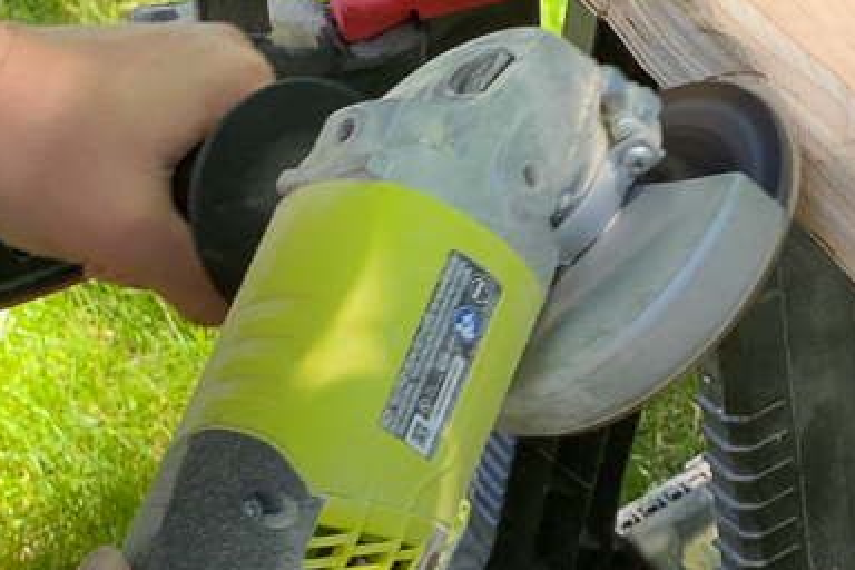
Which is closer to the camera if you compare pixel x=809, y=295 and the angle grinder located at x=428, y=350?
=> angle grinder located at x=428, y=350
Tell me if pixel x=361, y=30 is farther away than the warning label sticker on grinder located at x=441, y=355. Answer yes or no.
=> yes
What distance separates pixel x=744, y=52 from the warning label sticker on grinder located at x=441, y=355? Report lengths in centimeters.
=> 14.0
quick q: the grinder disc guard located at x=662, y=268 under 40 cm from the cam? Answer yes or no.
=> no
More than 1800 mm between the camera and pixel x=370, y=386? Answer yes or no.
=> no
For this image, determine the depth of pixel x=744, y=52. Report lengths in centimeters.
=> 85.4
